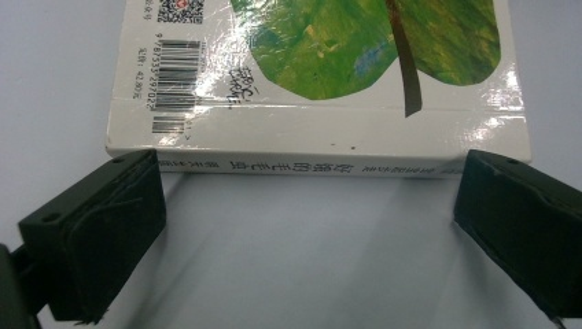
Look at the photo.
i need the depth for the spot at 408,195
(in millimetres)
101 millimetres
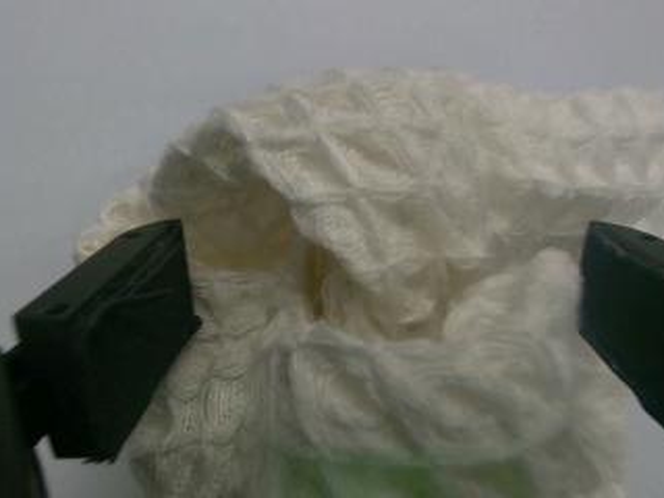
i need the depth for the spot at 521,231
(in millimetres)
77 millimetres
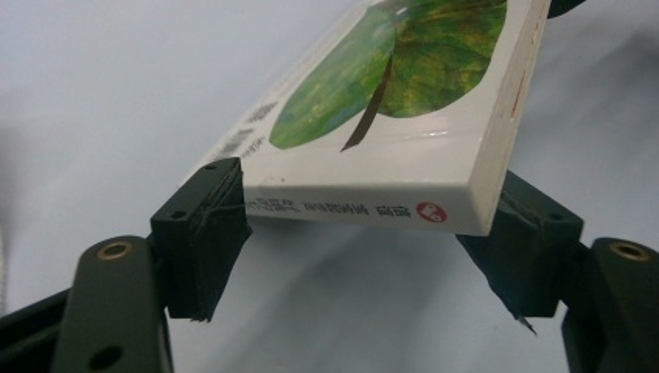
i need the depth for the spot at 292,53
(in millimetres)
223 millimetres
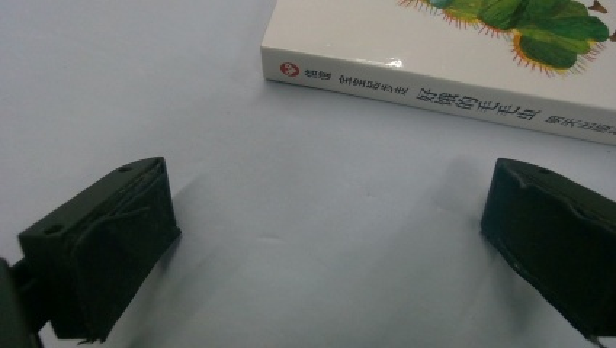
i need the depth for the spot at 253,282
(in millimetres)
90 millimetres
